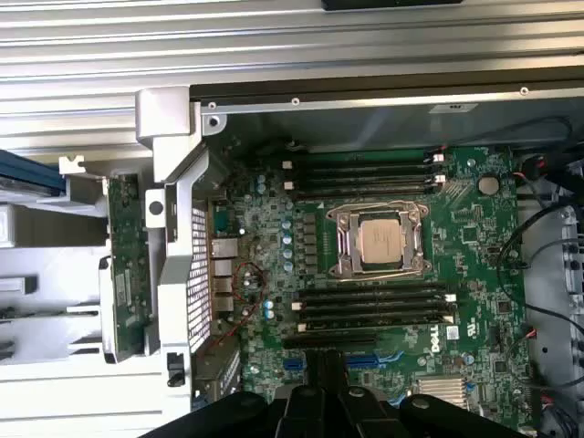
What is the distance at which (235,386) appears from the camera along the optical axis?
32.1cm

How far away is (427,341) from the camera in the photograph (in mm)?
353

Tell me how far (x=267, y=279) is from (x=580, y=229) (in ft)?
1.041

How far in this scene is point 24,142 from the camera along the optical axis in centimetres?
38.7

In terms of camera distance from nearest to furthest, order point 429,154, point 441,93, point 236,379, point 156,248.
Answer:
point 441,93, point 236,379, point 429,154, point 156,248

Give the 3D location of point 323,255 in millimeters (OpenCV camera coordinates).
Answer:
(32, 33, 358)

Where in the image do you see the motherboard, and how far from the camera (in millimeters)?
[456, 229], 358 millimeters

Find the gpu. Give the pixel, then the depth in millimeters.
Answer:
[123,265], 312 millimeters

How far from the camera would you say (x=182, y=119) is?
0.698ft

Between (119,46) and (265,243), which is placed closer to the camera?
(265,243)

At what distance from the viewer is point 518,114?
25.7 centimetres

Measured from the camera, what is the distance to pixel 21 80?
0.392m

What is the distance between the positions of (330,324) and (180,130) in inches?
9.15

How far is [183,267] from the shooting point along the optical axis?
0.217 metres

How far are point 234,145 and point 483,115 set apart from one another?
0.195 meters

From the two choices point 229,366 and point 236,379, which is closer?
point 229,366

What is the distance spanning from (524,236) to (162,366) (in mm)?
361

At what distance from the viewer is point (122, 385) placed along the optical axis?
372 mm

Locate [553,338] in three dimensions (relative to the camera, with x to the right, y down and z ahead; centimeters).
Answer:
(27.0, 11.9, 36.5)
